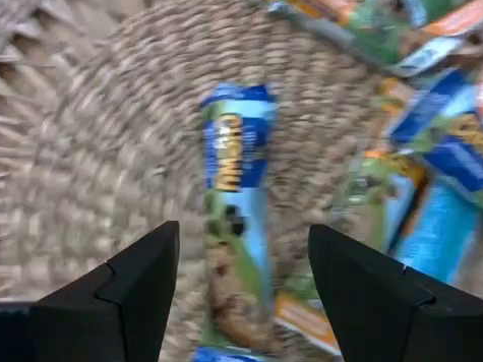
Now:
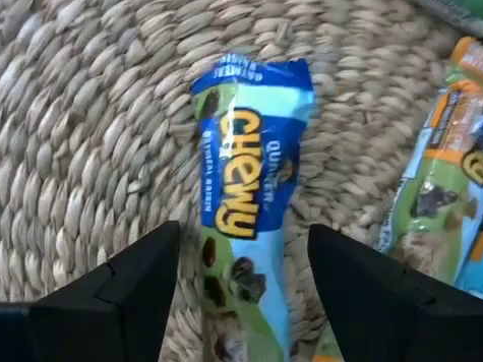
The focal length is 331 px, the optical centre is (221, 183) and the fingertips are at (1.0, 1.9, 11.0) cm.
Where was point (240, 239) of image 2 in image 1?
[230, 192]
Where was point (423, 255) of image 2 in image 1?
[358, 222]
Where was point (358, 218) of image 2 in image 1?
[318, 202]
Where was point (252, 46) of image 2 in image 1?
[241, 82]
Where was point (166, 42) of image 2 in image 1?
[184, 80]
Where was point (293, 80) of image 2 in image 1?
[262, 96]
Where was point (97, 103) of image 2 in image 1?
[139, 116]
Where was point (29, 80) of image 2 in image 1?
[100, 102]
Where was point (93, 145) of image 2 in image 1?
[135, 143]
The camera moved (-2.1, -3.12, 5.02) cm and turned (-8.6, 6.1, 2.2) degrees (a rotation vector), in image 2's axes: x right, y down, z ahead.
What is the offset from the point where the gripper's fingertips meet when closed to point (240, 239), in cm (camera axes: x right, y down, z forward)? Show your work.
In image 1: (230, 192)
Lens distortion: small
Without the rotation = (230, 192) rotated by (8.6, -6.1, -2.2) degrees = (194, 142)
Parallax in y = 142 - 239 = -97 px
Pixels from centre = 142 - 183 = -41 px
Depth = (focal length * move down - pixels from centre * move ahead) / parallax = (331 * (-3.12) - (-41) * 5.02) / (-97) = (-1032.72 - (-205.82)) / (-97) = -826.9 / (-97) = 8.5 cm
Right of the camera = (x - centre x) * depth / focal length = (240 - 221) * 8.5 / 331 = 0.5 cm
Down from the camera = (y - centre y) * depth / focal length = (239 - 183) * 8.5 / 331 = 1.4 cm
From the fingertips = (right, down, depth) - fingertips = (0.5, 1.4, 8.5) - (1.0, 1.9, 11.0) = (-0.5, -0.5, -2.5) cm
Would closing now pinch that exact spot? maybe
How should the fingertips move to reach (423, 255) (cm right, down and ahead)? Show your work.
In image 1: (358, 222)
Lens distortion: small
Without the rotation = (358, 222) rotated by (8.6, -6.1, -2.2) degrees = (318, 167)
Parallax in x = 318 - 423 = -105 px
Pixels from centre = 318 - 221 = 97 px
Depth = (focal length * move right - pixels from centre * move ahead) / parallax = (331 * (-2.1) - 97 * 5.02) / (-105) = (-695.1 - 486.94) / (-105) = -1182.04 / (-105) = 11.3 cm
Right of the camera = (x - centre x) * depth / focal length = (423 - 221) * 11.3 / 331 = 6.9 cm
Down from the camera = (y - centre y) * depth / focal length = (255 - 183) * 11.3 / 331 = 2.5 cm
From the fingertips = (right, down, depth) - fingertips = (6.9, 2.5, 11.3) - (1.0, 1.9, 11.0) = (5.9, 0.6, 0.3) cm
Would closing now pinch that exact spot? no
